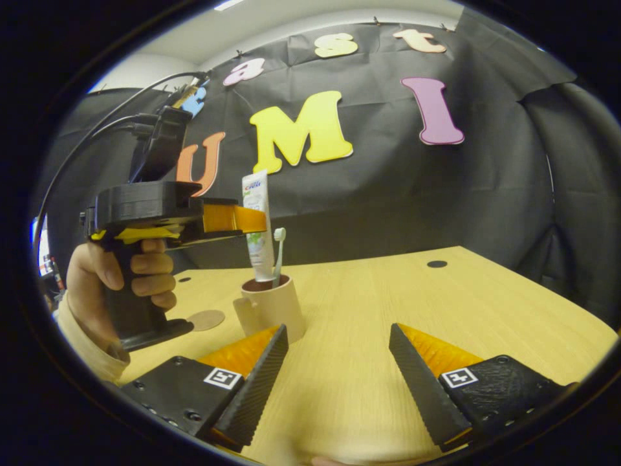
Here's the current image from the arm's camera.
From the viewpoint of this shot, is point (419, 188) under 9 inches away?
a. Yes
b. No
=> b
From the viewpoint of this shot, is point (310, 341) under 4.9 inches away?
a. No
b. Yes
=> a
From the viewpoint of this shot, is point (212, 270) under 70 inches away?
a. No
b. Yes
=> b
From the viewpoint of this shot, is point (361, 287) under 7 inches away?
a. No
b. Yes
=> a
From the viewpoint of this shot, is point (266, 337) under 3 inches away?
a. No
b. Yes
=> a
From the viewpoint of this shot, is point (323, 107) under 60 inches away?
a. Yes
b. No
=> a
